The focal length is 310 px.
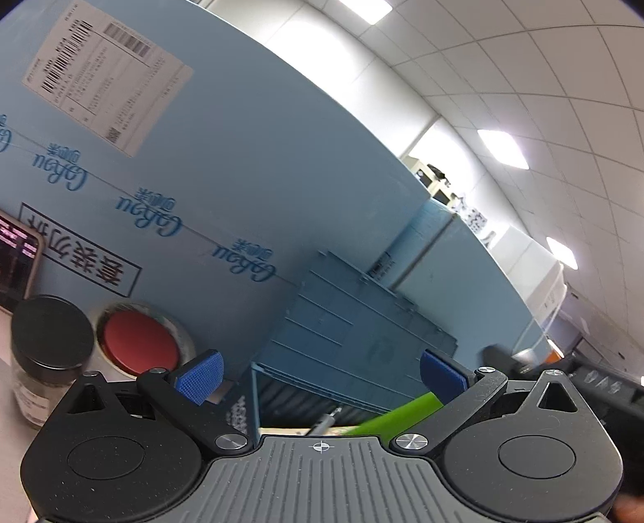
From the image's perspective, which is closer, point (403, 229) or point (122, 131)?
point (122, 131)

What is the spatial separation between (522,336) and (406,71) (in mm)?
3827

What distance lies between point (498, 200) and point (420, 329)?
4.974 m

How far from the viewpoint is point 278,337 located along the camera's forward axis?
215 millimetres

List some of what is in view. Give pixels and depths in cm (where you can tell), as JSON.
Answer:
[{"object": "tape roll", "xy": [143, 343], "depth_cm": 19.5}, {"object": "dark-lidded jar", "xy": [48, 356]}, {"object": "open blue storage box", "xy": [355, 347], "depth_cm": 24.7}]

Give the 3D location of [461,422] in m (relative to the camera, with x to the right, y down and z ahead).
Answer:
(0.036, 0.041, 0.066)

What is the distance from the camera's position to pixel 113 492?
0.115 ft

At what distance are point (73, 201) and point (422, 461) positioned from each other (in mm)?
257

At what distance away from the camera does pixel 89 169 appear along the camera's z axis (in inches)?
6.58

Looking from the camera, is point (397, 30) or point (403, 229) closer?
point (403, 229)

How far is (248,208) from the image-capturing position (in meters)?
0.222

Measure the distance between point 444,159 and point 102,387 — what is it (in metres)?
4.499

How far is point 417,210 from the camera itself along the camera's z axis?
0.261 meters

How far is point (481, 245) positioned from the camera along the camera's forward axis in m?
0.272

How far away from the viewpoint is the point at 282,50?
120.67 inches

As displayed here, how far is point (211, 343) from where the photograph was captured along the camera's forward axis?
270 mm

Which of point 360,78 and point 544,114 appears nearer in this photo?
point 544,114

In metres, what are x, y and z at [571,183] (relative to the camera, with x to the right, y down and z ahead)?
(2.605, -0.859, 2.367)
